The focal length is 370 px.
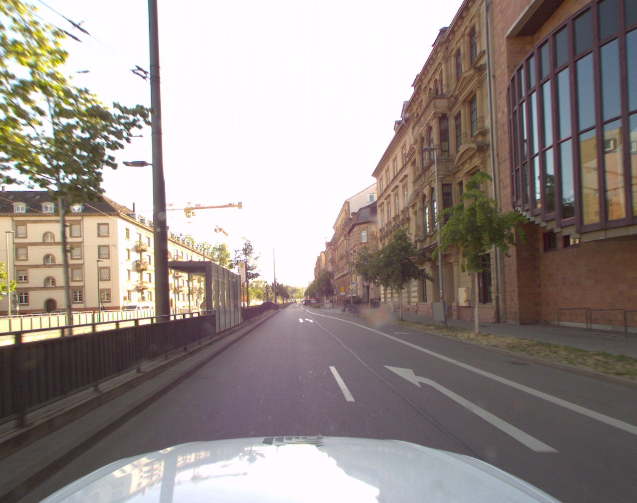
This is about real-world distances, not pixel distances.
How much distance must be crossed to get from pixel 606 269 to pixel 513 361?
23.0 ft

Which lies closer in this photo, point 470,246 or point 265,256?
point 470,246

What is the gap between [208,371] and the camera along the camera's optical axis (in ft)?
24.9

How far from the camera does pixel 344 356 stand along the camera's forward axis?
386 inches

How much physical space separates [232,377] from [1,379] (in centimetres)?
432

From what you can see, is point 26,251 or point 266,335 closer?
point 266,335

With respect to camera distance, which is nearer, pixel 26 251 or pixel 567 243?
pixel 567 243

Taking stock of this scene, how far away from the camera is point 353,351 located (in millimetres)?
10863

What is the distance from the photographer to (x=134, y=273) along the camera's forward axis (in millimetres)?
56640

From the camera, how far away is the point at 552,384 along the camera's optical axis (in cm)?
687

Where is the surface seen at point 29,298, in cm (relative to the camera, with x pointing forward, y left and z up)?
(4843, 4090, -650)

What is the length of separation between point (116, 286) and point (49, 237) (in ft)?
37.8

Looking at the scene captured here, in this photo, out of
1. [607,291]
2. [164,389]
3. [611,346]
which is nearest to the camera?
[164,389]

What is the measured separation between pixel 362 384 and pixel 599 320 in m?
11.9

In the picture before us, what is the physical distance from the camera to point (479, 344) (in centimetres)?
1211

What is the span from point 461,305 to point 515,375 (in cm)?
1465

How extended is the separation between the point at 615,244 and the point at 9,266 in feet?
210

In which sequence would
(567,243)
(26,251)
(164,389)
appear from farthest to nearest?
(26,251) > (567,243) > (164,389)

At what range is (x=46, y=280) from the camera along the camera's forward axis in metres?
49.6

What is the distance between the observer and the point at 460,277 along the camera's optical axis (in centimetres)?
2253

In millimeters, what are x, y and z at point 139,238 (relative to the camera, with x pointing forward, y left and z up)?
(60325, 30268, 2136)

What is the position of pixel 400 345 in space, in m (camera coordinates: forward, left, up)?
(12.64, -2.76, -3.20)

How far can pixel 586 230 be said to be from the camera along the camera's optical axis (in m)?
12.0
